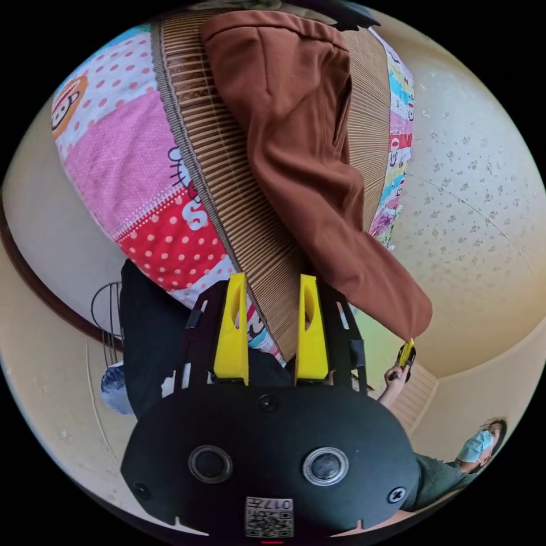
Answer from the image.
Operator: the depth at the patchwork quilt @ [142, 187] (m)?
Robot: Depth: 0.099 m.
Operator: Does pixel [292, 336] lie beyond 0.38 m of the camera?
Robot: Yes.
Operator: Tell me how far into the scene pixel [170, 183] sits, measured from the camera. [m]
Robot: The camera is 0.116 m from pixel [170, 183].
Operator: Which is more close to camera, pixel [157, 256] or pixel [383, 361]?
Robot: The closer one is pixel [157, 256].
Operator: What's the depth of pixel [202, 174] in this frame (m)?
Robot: Roughly 0.133 m.
